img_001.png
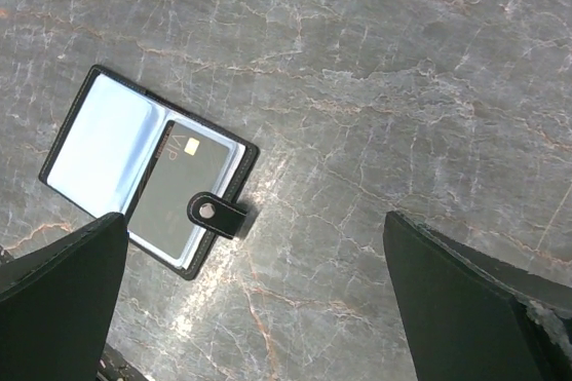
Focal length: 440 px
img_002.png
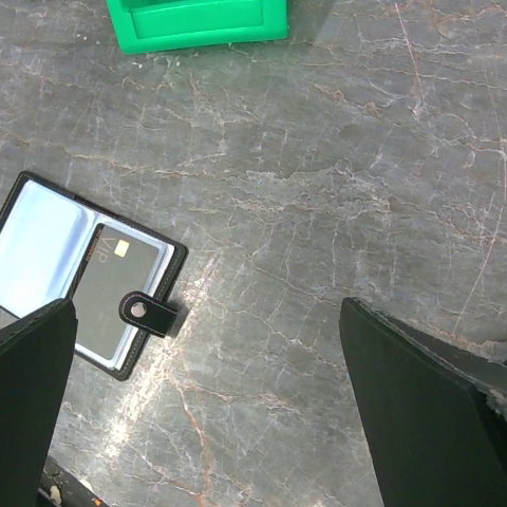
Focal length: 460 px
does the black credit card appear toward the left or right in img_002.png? left
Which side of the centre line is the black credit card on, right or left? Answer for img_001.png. left
